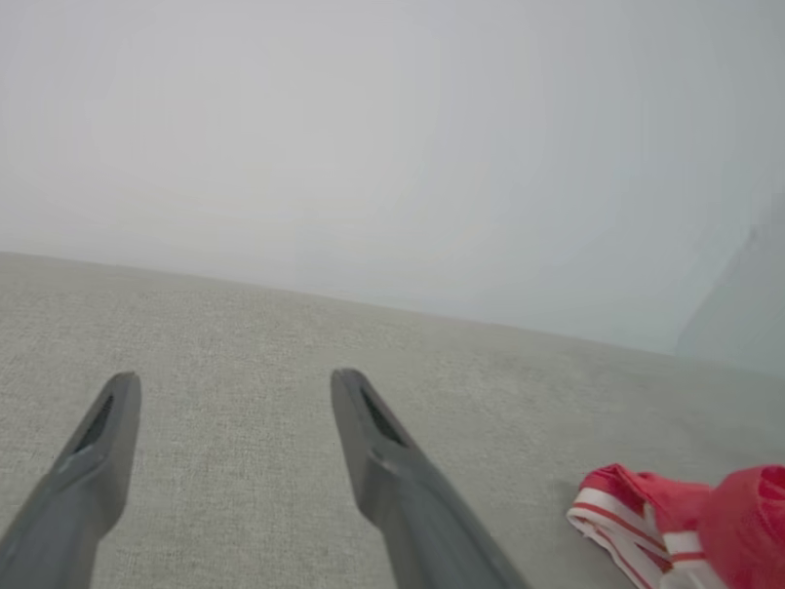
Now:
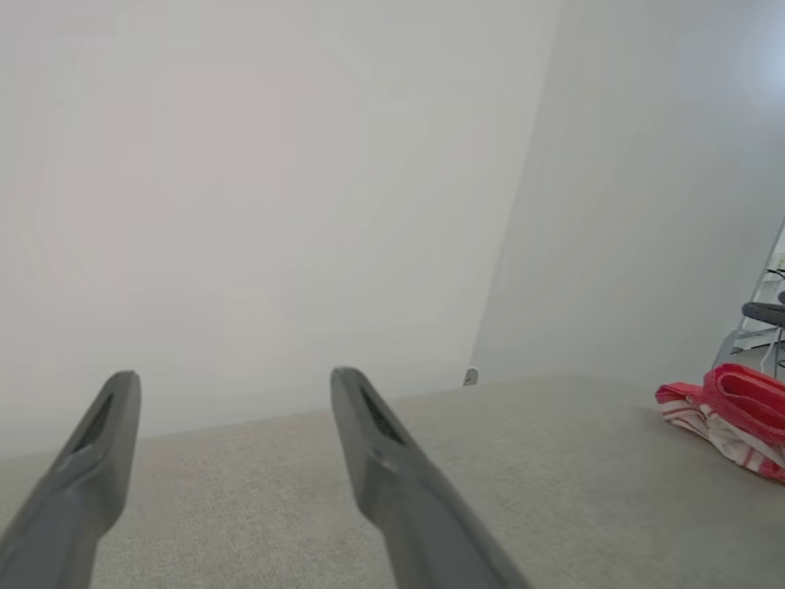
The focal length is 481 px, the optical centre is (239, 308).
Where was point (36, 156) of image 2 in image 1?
[324, 7]
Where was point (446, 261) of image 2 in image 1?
[681, 199]
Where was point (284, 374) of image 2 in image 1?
[472, 270]
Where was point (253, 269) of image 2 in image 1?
[478, 157]
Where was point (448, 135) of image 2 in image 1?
[732, 58]
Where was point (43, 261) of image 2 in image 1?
[300, 108]
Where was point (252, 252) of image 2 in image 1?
[483, 139]
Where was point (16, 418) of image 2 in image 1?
[240, 242]
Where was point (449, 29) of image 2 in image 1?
out of view
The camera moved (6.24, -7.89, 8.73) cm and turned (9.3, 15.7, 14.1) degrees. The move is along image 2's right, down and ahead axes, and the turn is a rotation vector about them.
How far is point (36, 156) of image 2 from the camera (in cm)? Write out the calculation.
Same point in image 1: (324, 7)
Lens distortion: small
Without the rotation = (324, 7) rotated by (-9.3, -15.7, -14.1) degrees = (129, 109)
Shift in x = 129 − 36 = 93 px
Pixels from centre = 129 − 239 = -110 px
Depth = (focal length × move right − pixels from centre × move ahead) / shift = (481 × 6.24 − (-110) × 8.73) / 93 = (3001.44 − (-960.3)) / 93 = 3961.74 / 93 = 42.6 cm
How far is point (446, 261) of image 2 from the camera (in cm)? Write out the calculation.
Same point in image 1: (681, 199)
Lens distortion: too large to triangulate
Estimated depth ≈ 66.2 cm
